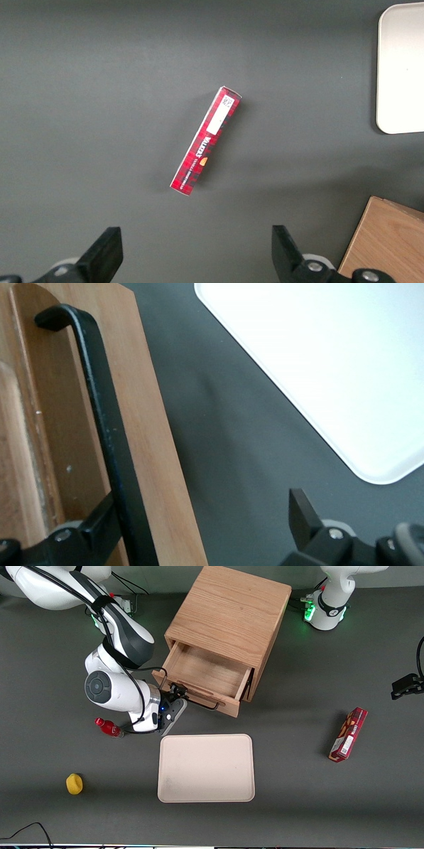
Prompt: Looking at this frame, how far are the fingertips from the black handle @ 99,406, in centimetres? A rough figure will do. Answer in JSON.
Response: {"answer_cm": 7}

